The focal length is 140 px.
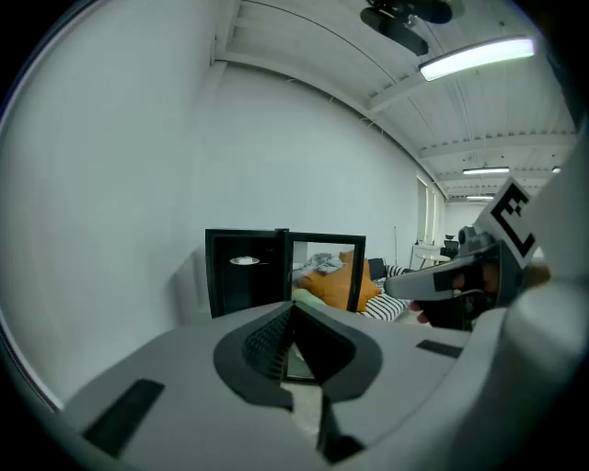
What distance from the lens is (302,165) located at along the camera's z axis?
120.7 centimetres

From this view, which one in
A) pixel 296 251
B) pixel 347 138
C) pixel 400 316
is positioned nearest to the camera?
pixel 296 251

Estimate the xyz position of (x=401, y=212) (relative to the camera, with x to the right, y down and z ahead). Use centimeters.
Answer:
(187.4, -40.2, 207.7)

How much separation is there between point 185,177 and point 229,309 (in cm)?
100.6

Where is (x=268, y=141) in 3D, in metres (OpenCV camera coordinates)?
(-0.230, -0.810, 1.056)

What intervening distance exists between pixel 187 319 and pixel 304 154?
1760mm

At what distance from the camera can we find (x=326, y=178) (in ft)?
4.353

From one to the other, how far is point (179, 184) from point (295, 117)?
1.218m

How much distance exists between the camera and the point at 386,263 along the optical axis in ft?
5.943

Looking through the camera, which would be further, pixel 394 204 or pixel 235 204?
pixel 394 204

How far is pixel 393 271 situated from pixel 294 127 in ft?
7.010

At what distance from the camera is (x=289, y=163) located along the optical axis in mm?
1153

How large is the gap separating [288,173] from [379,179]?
4.619ft

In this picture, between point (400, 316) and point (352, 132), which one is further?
point (352, 132)

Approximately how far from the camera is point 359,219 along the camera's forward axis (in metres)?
1.581

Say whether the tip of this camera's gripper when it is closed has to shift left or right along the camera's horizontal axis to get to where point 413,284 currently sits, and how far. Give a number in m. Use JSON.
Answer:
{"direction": "right", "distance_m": 0.120}

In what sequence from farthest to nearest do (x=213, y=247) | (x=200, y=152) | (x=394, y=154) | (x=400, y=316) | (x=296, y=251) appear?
(x=394, y=154)
(x=400, y=316)
(x=200, y=152)
(x=296, y=251)
(x=213, y=247)

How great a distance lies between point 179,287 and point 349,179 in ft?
6.256

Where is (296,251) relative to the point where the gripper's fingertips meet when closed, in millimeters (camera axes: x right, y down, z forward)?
(1, 27, 549)

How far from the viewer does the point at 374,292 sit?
1057 mm

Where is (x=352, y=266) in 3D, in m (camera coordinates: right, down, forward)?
(0.274, 0.152, 0.632)

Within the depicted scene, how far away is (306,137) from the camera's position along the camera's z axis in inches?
47.39

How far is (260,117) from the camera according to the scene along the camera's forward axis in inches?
39.51

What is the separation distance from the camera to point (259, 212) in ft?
3.547

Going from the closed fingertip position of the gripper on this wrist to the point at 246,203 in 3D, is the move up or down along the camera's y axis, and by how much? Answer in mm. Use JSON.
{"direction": "up", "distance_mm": 295}

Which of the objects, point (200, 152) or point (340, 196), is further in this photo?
point (340, 196)

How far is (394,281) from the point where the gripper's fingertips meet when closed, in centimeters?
10.9
